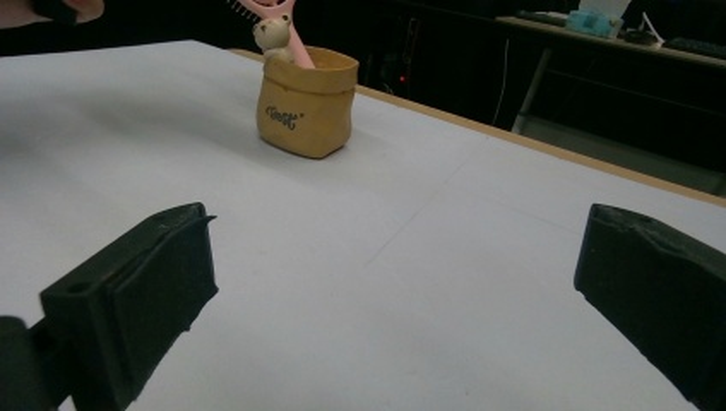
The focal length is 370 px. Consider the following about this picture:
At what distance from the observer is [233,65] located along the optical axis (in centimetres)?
52.4

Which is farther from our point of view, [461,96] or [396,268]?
[461,96]

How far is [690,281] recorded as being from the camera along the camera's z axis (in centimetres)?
6.4

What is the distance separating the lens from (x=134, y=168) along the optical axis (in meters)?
0.270

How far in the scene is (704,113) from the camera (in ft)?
4.105

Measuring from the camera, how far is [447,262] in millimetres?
228

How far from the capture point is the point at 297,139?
308 millimetres

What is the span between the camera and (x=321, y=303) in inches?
7.42

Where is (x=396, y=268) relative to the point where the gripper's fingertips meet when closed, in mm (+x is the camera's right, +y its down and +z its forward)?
(11, 30, 106)

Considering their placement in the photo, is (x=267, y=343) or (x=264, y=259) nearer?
(x=267, y=343)

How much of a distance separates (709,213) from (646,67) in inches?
30.09

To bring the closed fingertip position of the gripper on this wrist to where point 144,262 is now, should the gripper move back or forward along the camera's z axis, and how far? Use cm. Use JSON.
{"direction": "back", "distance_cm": 5.2}

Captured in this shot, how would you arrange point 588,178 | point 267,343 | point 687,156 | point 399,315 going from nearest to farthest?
point 267,343 → point 399,315 → point 588,178 → point 687,156

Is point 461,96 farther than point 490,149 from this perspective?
Yes

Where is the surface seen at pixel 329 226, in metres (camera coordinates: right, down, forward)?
(-0.021, 0.014, 0.243)

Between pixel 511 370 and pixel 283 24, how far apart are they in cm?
27.4

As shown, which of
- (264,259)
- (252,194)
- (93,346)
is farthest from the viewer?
(252,194)

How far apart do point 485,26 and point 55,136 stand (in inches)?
41.84

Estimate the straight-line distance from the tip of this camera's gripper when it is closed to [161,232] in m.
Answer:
0.063

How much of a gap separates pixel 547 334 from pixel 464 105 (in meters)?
1.670

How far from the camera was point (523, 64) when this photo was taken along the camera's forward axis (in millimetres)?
1501

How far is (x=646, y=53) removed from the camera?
2.931 feet

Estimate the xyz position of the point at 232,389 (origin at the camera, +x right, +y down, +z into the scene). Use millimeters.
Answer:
(-51, 73, 146)

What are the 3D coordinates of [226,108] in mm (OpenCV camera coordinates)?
(-142, -102, 390)

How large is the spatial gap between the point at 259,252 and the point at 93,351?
6.39 inches

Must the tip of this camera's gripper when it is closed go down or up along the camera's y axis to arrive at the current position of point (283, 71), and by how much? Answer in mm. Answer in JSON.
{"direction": "up", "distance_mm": 110}

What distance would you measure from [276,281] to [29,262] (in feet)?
0.400
